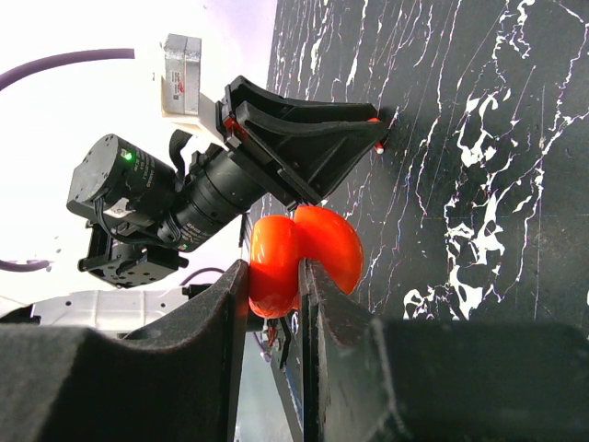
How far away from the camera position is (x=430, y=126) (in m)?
0.25

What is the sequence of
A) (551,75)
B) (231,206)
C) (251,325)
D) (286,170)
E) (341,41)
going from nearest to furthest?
1. (551,75)
2. (286,170)
3. (231,206)
4. (341,41)
5. (251,325)

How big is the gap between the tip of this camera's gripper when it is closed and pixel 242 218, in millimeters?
733

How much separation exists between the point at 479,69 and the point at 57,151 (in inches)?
29.38

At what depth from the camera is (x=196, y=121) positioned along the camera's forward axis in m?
0.24

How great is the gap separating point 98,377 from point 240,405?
935 mm

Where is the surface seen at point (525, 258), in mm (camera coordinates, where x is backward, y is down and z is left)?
(-177, 17, -113)

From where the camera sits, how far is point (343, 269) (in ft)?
0.48

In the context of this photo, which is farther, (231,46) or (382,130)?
(231,46)

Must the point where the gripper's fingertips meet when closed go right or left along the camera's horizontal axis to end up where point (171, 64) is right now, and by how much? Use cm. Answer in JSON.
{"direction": "left", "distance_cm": 6.7}

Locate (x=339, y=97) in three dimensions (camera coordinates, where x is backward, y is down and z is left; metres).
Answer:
(-0.388, -0.136, -0.047)

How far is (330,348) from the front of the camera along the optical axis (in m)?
0.06

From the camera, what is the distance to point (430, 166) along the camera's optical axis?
0.804 ft

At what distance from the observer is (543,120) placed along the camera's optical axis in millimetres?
170

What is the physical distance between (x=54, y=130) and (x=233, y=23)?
0.39 metres

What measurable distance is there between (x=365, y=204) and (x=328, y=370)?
0.27m

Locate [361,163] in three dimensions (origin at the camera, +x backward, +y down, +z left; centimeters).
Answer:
(-33.9, -5.7, -6.2)

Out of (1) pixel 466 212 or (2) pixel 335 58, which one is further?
(2) pixel 335 58

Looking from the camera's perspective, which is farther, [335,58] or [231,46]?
[231,46]

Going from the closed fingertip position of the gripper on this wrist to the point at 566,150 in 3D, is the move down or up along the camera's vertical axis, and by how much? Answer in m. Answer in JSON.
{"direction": "up", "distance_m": 0.050}

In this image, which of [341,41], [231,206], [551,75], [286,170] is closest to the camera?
[551,75]

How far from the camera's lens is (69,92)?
2.144 ft

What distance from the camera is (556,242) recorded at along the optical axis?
16.2cm

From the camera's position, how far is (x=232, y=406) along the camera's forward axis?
97mm

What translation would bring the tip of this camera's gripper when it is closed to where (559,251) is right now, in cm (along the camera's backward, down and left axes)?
(-1.1, -0.4, -12.7)

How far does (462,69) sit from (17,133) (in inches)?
29.95

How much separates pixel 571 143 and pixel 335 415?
16.2 centimetres
